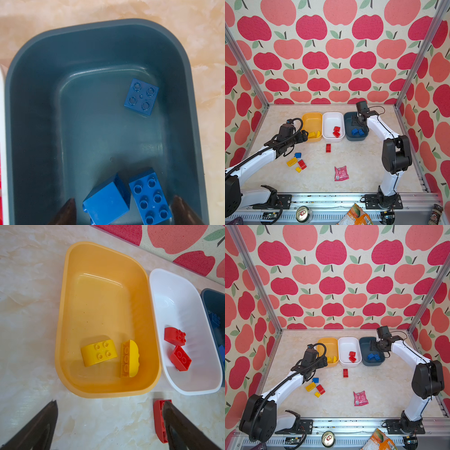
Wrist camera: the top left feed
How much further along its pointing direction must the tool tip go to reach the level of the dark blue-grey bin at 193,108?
5.1 cm from the fingertips.
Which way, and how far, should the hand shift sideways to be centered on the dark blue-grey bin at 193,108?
From here, 5.7 cm to the right.
